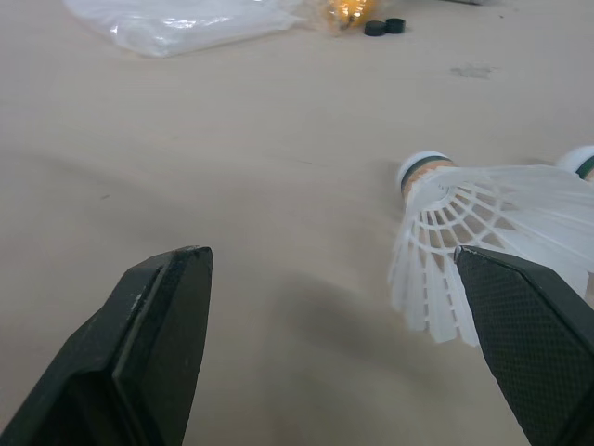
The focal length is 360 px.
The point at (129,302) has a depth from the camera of 6.4 centimetres.
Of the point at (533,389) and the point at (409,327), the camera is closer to the point at (533,389).
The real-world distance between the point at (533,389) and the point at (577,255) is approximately 9.4 centimetres.
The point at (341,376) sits 11.1 centimetres from the camera.
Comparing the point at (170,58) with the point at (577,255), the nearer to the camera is the point at (577,255).
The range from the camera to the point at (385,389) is 10.6 centimetres.
